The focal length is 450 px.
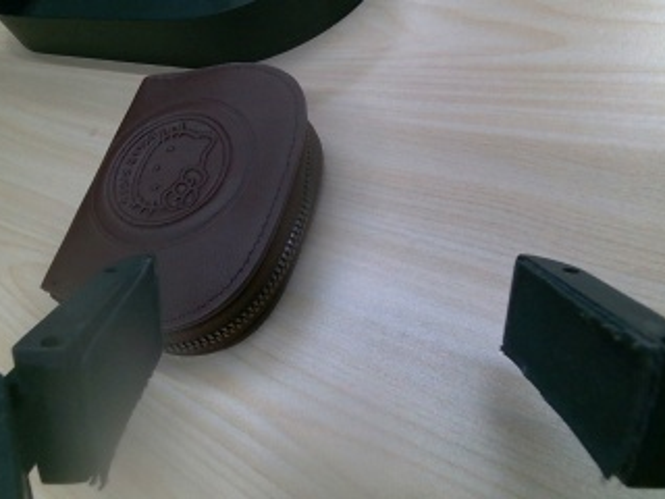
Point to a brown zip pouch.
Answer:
(198, 188)

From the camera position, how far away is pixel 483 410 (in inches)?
4.93

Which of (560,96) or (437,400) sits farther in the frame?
(560,96)

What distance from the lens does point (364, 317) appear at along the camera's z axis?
0.146 m

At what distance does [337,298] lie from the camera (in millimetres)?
151

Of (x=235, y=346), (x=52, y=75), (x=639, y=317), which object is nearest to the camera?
(x=639, y=317)

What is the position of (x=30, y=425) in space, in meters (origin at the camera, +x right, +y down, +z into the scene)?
(-0.044, 0.026, 0.061)

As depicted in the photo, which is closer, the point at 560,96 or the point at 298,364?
the point at 298,364

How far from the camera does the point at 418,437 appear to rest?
125 millimetres

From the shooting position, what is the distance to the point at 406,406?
0.130m

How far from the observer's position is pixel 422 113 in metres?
0.181

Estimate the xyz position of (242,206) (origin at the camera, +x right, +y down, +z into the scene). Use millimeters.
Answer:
(-29, -14, 143)

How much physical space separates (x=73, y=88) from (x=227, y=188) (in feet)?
0.592

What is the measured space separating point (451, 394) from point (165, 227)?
4.00 inches

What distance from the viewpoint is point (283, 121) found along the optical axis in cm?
15.4

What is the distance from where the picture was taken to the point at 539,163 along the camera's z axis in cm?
15.8

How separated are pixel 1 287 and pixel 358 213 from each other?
163mm

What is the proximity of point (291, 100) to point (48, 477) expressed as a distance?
13.0 cm
